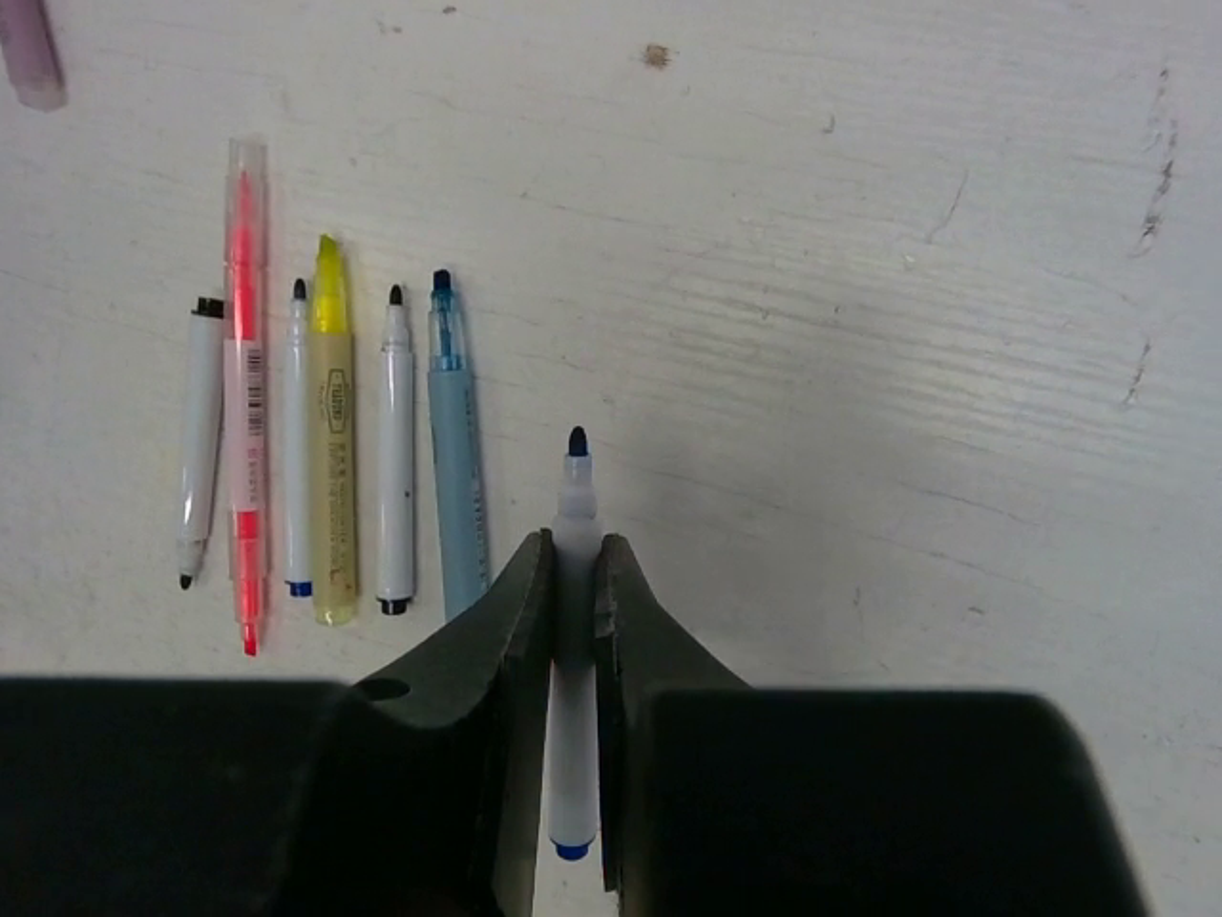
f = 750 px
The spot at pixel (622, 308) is 0.0 cm above the table.
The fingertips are 4.2 cm off the table.
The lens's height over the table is 18.1 cm.
